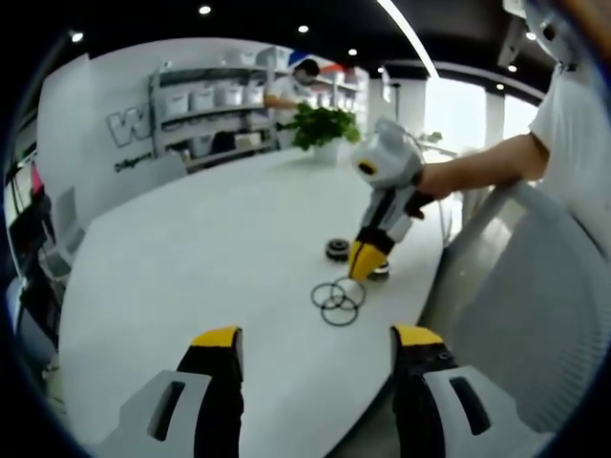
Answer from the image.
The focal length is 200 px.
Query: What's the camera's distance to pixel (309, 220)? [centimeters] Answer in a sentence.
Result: Pixel (309, 220) appears at a camera distance of 43.0 cm.
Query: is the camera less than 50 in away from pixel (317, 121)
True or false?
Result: true
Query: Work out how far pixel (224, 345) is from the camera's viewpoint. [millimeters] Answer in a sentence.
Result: The distance between the lens and pixel (224, 345) is 82 mm.
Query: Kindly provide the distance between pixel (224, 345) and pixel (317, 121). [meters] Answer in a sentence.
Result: A straight line from pixel (224, 345) to pixel (317, 121) would be 0.909 m long.
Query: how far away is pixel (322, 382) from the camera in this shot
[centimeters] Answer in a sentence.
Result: From the viewpoint of this photo, pixel (322, 382) is 15.4 cm away.
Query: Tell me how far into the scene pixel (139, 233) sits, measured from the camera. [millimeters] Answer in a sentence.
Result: Relative to the camera, pixel (139, 233) sits at a depth of 413 mm.
